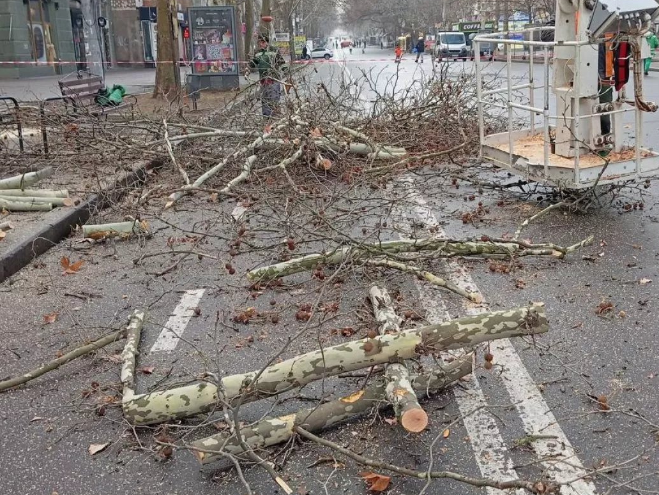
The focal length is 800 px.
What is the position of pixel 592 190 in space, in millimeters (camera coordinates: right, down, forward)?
(2472, -536, 7433)

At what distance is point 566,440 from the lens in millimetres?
3368

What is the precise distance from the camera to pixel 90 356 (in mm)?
4622

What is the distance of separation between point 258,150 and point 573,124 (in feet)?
12.8

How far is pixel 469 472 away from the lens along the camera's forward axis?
3.18 meters

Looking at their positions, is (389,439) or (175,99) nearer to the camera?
(389,439)

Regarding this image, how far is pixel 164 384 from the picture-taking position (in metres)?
4.07

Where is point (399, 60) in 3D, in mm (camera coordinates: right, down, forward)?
(1320, -3521, 15010)

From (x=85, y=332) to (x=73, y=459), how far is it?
5.27 ft

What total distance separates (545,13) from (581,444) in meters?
46.3

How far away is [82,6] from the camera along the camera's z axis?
19473 millimetres

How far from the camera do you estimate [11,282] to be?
633 centimetres

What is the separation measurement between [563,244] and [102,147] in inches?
245

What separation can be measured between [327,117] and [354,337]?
22.1ft

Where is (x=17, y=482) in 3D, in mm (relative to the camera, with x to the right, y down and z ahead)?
(-1297, 979, 3344)

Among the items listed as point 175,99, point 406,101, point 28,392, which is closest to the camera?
point 28,392

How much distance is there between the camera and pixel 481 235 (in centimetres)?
681

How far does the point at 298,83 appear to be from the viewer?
40.1ft

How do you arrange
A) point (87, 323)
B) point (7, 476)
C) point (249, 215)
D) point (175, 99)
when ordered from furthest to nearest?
point (175, 99) > point (249, 215) > point (87, 323) > point (7, 476)

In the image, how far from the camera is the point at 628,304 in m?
4.97

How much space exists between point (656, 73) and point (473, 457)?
96.7 feet

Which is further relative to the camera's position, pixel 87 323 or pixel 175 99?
pixel 175 99

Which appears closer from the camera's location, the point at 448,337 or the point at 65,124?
the point at 448,337
